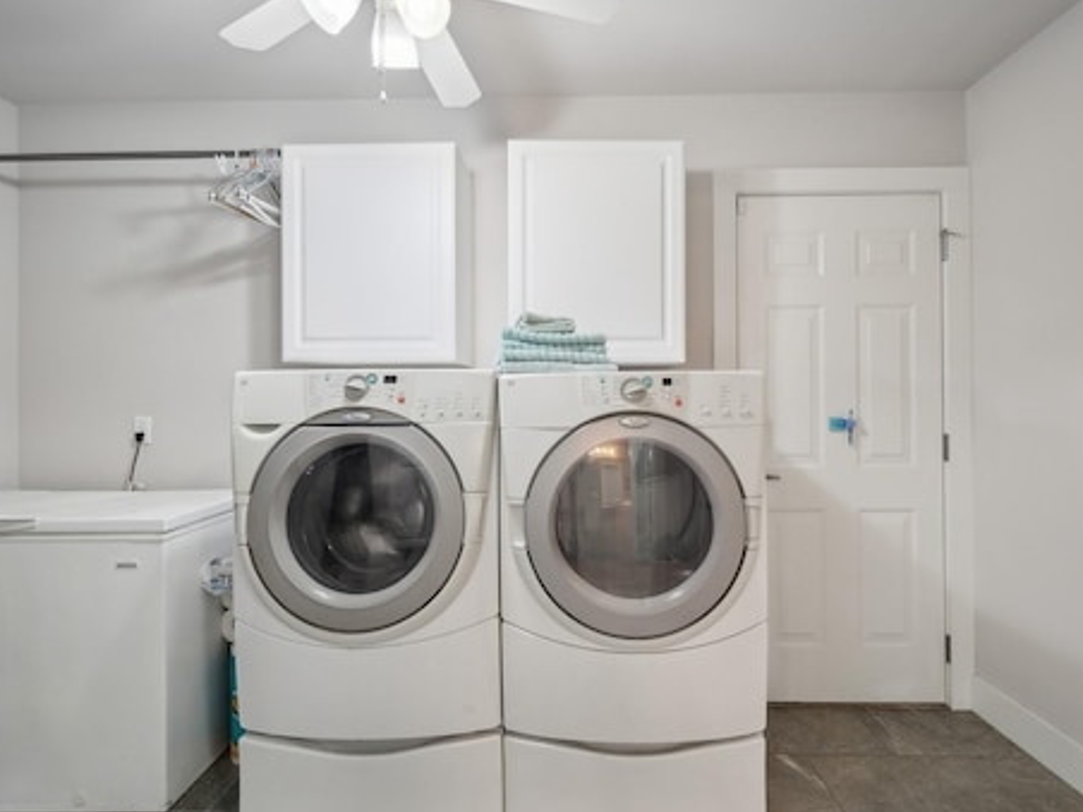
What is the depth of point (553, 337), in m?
1.757
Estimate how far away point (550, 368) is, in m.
1.729
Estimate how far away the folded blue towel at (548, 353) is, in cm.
174.5
